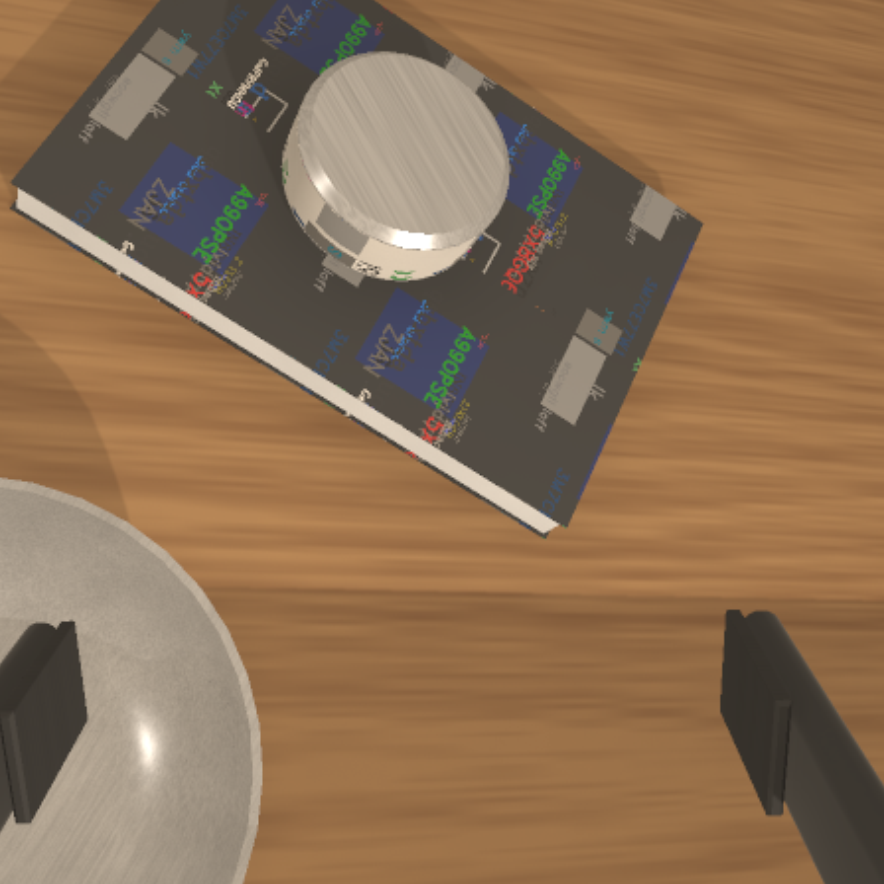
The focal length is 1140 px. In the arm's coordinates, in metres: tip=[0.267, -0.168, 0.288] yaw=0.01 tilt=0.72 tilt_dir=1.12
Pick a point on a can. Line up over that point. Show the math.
Can: pixel (393, 166)
Going straight down, the gripper lands at: (165, 761)
Offset right in the image ≈ 0.068 m
Offset up in the image ≈ 0.211 m
Image right, in the arm's axes = (cos(yaw), sin(yaw)) = (cos(0.01), sin(0.01)) = (1.000, 0.010)
Image up, in the arm's axes = (-sin(yaw), cos(yaw)) = (-0.010, 1.000)
Move = offset right × image right + offset up × image up = 0.068 × (1.000, 0.010) + 0.211 × (-0.010, 1.000) = (0.066, 0.212) m
Goal = tip + move = (0.267, -0.168) + (0.066, 0.212) = (0.333, 0.044) m
Distance to move = √(0.066² + 0.212²) = 0.222 m
Lined up before moving (within 0.02 m)? 0.222 ≥ 0.02, so no
